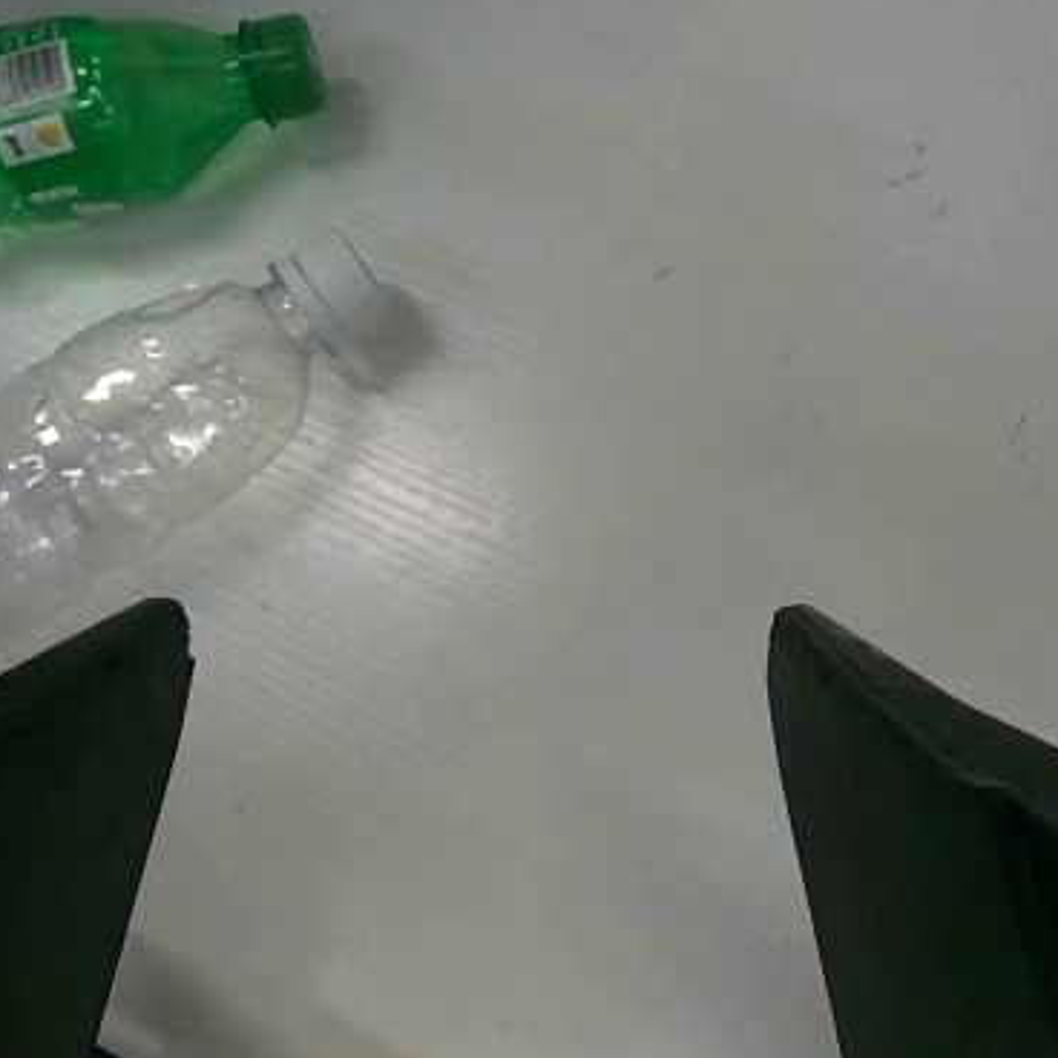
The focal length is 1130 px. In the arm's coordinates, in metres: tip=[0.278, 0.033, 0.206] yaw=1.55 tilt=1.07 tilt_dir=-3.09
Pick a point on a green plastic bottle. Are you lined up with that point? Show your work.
Green plastic bottle: pixel (61, 119)
Going straight down, the gripper lands at: (578, 671)
Error right in the image: about -0.146 m
Error up in the image: about 0.155 m
Image right, in the arm's axes = (cos(yaw), sin(yaw)) = (cos(1.55), sin(1.55)) = (0.021, 1.000)
Image up, in the arm's axes = (-sin(yaw), cos(yaw)) = (-1.000, 0.021)
Move = error right * image right + error up * image up = -0.146 * (0.021, 1.000) + 0.155 * (-1.000, 0.021) = (-0.158, -0.143) m
New position = tip + move = (0.278, 0.033) + (-0.158, -0.143) = (0.120, -0.110) m
Length of the move = sqrt((-0.158)^2 + (-0.143)^2) = 0.213 m
Lined up (within 0.02 m)? 0.213 >= 0.02, so no
